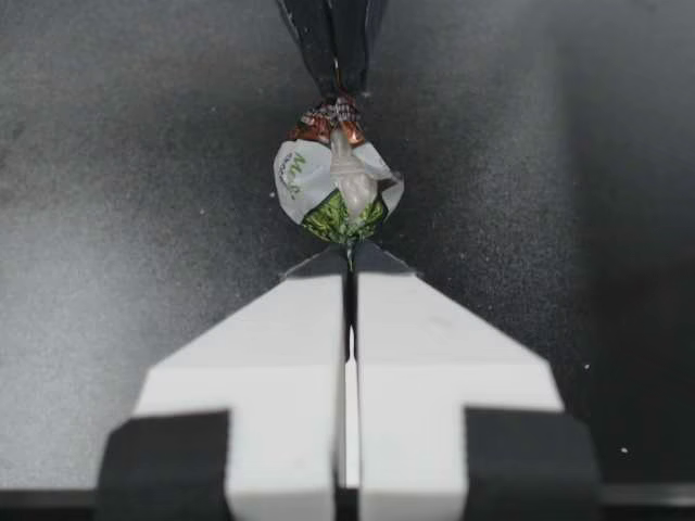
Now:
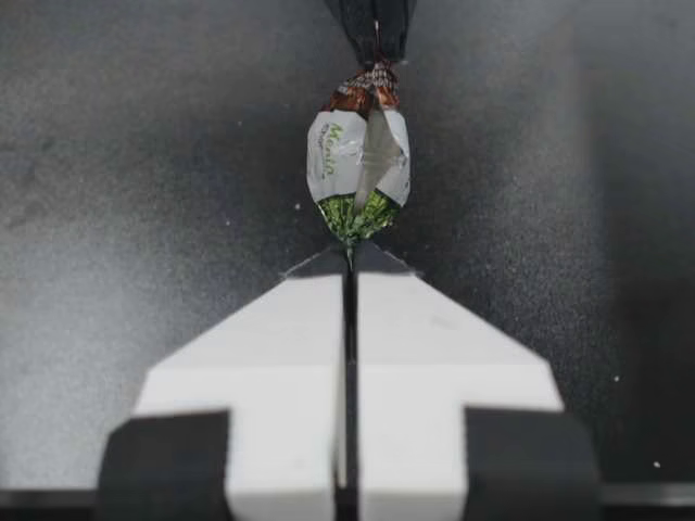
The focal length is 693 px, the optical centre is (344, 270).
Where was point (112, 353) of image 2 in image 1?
[87, 344]
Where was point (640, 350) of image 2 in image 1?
[609, 338]
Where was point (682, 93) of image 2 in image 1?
[657, 80]
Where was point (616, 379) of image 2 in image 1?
[586, 367]
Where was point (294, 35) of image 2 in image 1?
[268, 17]
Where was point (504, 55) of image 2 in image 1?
[480, 40]
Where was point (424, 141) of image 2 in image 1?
[399, 128]
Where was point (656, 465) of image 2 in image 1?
[624, 451]
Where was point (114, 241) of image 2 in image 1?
[87, 230]
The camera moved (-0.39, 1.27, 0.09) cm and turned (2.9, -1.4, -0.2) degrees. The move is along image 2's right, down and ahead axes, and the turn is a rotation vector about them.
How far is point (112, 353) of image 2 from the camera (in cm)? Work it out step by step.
In image 1: (87, 344)
Lens distortion: small
Without the rotation = (87, 344) rotated by (-2.9, 1.4, 0.2) degrees = (104, 378)
Shift in y = 378 - 353 = 25 px
Pixels from centre = 378 - 270 = 108 px
Depth = (focal length * move down - pixels from centre * move ahead) / shift = (693 * 1.27 - 108 * 0.09) / 25 = (880.11 - 9.72) / 25 = 870.39 / 25 = 34.8 cm
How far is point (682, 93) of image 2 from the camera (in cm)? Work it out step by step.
In image 1: (657, 80)
Lens distortion: small
Without the rotation = (657, 80) rotated by (-2.9, 1.4, 0.2) degrees = (674, 116)
Shift in y = 116 - 93 = 23 px
Pixels from centre = 116 - 270 = -154 px
Depth = (focal length * move down - pixels from centre * move ahead) / shift = (693 * 1.27 - (-154) * 0.09) / 23 = (880.11 - (-13.86)) / 23 = 893.97 / 23 = 38.9 cm
